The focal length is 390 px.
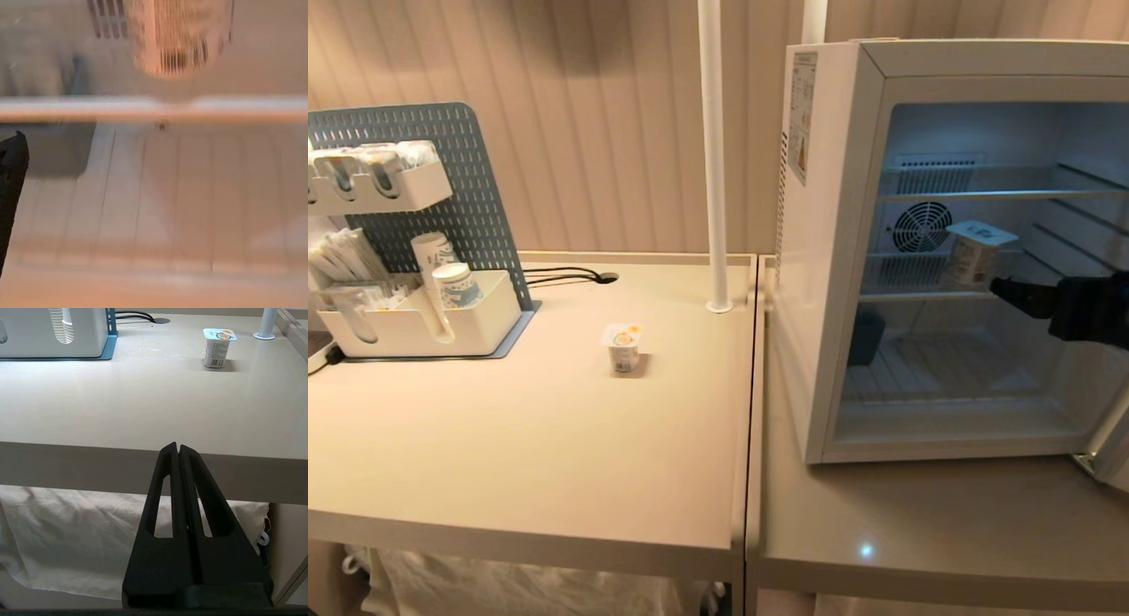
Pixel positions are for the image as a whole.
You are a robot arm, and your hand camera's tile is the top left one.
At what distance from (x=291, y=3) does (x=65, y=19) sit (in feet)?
0.561

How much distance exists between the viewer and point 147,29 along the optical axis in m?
0.190

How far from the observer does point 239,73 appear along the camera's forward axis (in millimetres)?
354

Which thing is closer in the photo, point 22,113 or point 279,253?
point 22,113

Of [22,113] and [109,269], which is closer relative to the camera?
[22,113]

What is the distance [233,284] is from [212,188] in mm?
83

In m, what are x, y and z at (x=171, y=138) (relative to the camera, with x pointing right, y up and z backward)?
(0.016, 0.014, -0.377)

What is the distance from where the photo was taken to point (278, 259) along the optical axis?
30.0 centimetres

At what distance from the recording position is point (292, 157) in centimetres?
35.1

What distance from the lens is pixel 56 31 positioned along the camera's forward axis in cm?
32.1

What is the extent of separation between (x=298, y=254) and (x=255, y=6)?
0.613 ft

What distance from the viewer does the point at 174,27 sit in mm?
189

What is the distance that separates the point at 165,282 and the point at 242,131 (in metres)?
0.158

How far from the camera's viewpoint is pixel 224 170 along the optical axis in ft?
1.150

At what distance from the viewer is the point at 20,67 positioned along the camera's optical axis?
30.1 centimetres

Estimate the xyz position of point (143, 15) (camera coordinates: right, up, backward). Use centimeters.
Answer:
(-0.5, 6.3, -18.4)
